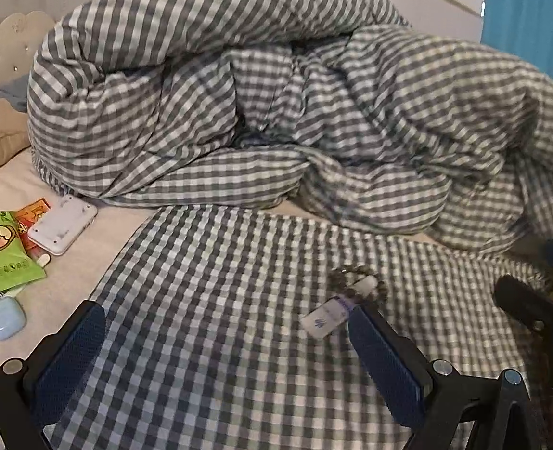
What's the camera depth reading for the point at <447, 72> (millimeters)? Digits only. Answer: 316
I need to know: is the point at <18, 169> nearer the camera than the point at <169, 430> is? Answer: No
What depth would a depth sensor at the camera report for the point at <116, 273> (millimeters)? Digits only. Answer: 291
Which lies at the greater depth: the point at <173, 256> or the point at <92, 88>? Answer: point at <173, 256>
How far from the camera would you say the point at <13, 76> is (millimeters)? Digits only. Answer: 728
